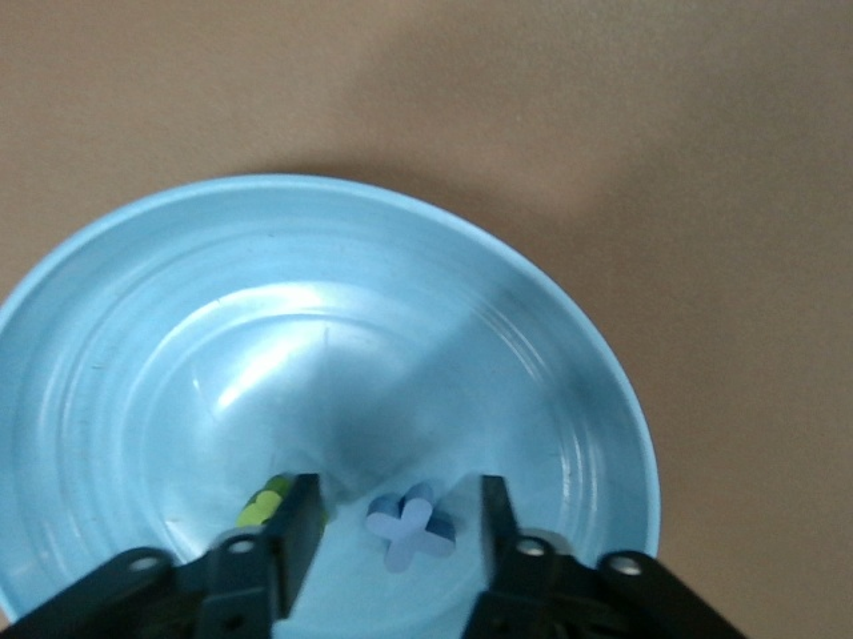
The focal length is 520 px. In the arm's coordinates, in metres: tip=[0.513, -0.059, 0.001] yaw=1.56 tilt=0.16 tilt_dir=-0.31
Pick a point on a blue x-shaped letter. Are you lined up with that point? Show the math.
Blue x-shaped letter: pixel (415, 529)
Where the gripper would land: (398, 520)
Offset right in the picture ≈ 0.005 m
Offset up in the picture ≈ -0.002 m
Picture right, in the arm's axes = (cos(yaw), sin(yaw)) = (cos(1.56), sin(1.56)) = (0.011, 1.000)
Picture up, in the arm's axes = (-sin(yaw), cos(yaw)) = (-1.000, 0.011)
Move = offset right * picture right + offset up * picture up = 0.005 * (0.011, 1.000) + (-0.002) * (-1.000, 0.011) = (0.002, 0.005) m
New position = tip + move = (0.513, -0.059) + (0.002, 0.005) = (0.515, -0.054) m
Distance to move = sqrt(0.002^2 + 0.005^2) = 0.005 m
Lined up (within 0.02 m)? 0.005 < 0.02, so yes
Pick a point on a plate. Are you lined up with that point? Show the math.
Plate: pixel (333, 308)
Where the gripper would land: (398, 520)
Offset right in the picture ≈ -0.017 m
Offset up in the picture ≈ 0.069 m
Picture right, in the arm's axes = (cos(yaw), sin(yaw)) = (cos(1.56), sin(1.56)) = (0.011, 1.000)
Picture up, in the arm's axes = (-sin(yaw), cos(yaw)) = (-1.000, 0.011)
Move = offset right * picture right + offset up * picture up = -0.017 * (0.011, 1.000) + 0.069 * (-1.000, 0.011) = (-0.069, -0.016) m
New position = tip + move = (0.513, -0.059) + (-0.069, -0.016) = (0.444, -0.075) m
Distance to move = sqrt((-0.069)^2 + (-0.016)^2) = 0.071 m
Lined up (within 0.02 m)? 0.071 >= 0.02, so no
